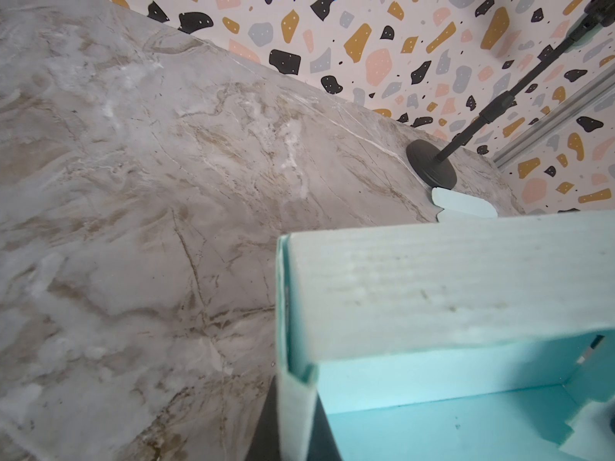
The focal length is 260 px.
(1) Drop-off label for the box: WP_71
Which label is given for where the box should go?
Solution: WP_71
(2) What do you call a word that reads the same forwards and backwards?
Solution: A palindrome
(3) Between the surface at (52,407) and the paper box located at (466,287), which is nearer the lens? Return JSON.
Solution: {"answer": "paper box located at (466,287)"}
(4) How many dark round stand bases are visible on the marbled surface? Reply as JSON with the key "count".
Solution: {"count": 1}
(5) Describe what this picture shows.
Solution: A light teal, open box-like object is seen up close above a grey-brown marbled surface, with a dark stand on a round base behind it and a terrazzo-patterned backdrop.
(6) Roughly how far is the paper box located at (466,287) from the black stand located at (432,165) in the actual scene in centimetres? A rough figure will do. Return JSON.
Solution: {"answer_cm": 50}
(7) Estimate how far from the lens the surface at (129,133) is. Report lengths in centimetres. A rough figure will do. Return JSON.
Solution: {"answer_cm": 25}
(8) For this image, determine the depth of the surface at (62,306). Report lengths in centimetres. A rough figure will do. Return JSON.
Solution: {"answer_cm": 16}
